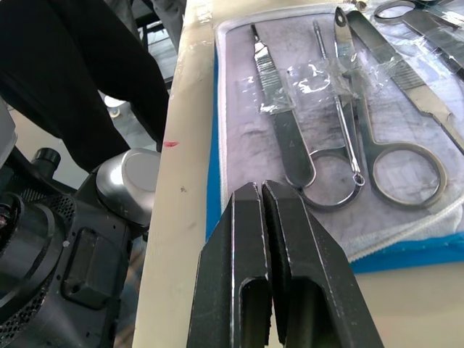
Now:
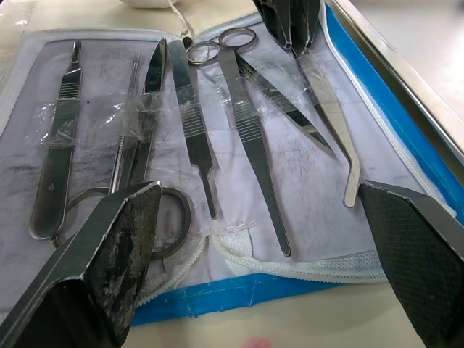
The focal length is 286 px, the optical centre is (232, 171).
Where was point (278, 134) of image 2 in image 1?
out of view
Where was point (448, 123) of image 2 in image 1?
out of view
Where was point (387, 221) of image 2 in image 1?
out of view
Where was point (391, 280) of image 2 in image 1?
out of view
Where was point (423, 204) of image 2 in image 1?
out of view
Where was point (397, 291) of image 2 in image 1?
out of view
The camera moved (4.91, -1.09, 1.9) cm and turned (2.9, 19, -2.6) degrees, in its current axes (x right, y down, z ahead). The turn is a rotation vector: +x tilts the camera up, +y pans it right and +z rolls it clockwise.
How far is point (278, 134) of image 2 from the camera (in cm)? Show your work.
In image 1: out of view, so can't triangulate
Depth by eye ≈ 11.7 cm
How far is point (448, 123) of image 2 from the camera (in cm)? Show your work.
In image 1: out of view, so can't triangulate
Depth by eye ≈ 11.6 cm
